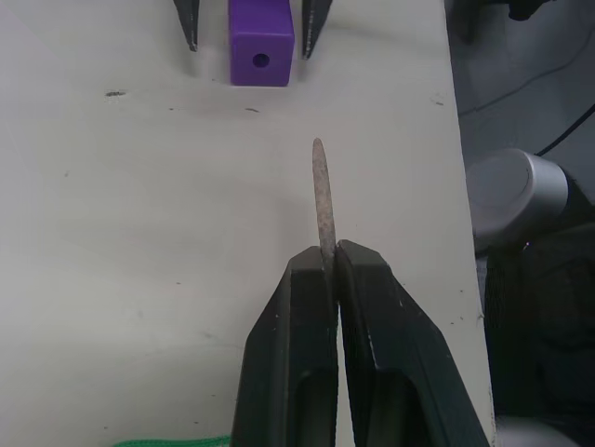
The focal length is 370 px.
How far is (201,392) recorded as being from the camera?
0.110 meters

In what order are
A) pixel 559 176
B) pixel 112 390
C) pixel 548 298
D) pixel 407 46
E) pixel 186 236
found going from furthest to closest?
pixel 559 176 → pixel 548 298 → pixel 407 46 → pixel 186 236 → pixel 112 390

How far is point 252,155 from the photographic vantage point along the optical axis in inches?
6.07

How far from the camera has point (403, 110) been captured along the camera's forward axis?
181mm

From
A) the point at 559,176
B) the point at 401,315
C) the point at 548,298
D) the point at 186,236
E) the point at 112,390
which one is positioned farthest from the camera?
the point at 559,176

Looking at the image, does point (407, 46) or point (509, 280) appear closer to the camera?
point (407, 46)

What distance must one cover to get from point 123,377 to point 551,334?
0.919 feet

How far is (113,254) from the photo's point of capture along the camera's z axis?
12.6cm

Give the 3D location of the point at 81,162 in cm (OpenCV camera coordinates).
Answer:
(-8.4, -2.3, 14.2)

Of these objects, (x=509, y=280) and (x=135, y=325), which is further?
(x=509, y=280)

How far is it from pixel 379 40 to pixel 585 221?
245 millimetres

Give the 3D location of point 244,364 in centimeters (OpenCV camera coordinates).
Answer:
(-0.9, 2.5, 6.3)

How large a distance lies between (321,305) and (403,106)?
143mm

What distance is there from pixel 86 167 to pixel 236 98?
0.230 ft

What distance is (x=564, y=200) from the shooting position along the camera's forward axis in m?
0.310

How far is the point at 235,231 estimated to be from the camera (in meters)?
0.136

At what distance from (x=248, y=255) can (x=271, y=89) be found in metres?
0.086

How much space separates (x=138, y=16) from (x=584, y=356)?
34.0 centimetres

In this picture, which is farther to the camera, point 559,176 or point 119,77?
point 559,176

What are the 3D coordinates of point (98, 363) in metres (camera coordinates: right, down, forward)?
(-0.060, 0.043, 0.109)

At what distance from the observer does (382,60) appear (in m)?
0.196

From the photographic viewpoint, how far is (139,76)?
0.167m

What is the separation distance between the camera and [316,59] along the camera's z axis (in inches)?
7.43
